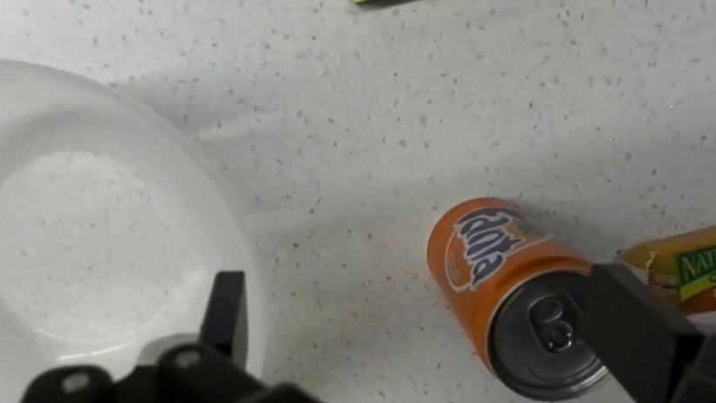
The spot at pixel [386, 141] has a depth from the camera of 12.7 in.
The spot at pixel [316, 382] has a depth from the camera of 13.8 in.
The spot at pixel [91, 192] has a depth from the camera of 12.3 in.
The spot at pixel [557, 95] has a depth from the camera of 12.9 in.
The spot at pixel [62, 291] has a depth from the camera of 12.7 in.
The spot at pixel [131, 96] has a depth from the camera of 12.0 in.
